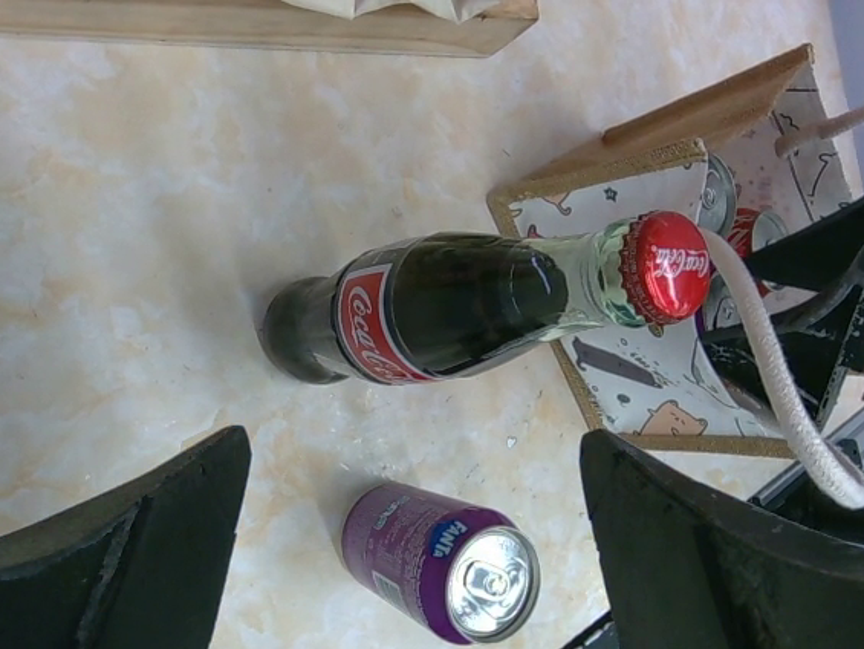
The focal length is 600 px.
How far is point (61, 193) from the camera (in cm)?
29.1
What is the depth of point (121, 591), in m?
0.09
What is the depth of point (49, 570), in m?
0.07
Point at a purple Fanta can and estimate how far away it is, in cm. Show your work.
Position in the image: (442, 557)
Opposite edges: (406, 612), (477, 507)
Apparent size = sqrt((477 - 406)^2 + (612 - 507)^2) = 127 px
True size ≈ 6.0 cm
Depth = focal length * true size / apparent size = 600 * 6.0 / 127 = 28.3 cm
